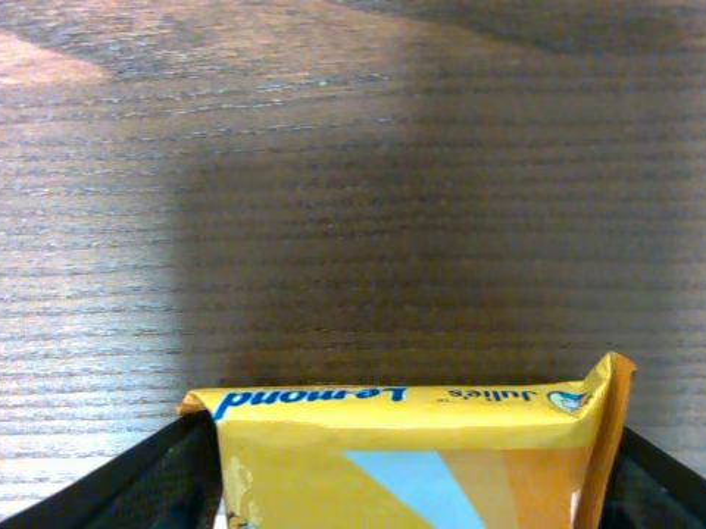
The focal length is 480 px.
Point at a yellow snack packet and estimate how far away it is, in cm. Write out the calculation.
Location: (366, 456)
Edge pixels: (222, 473), (619, 438)
Size in the image = √((619 - 222)² + (473 - 438)²) = 399 px
True size ≈ 6.4 cm
Depth = focal length × true size / size in the image = 480 × 6.4 / 399 = 7.7 cm
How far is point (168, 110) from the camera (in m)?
0.09
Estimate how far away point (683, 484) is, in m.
0.07
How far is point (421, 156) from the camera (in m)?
0.09
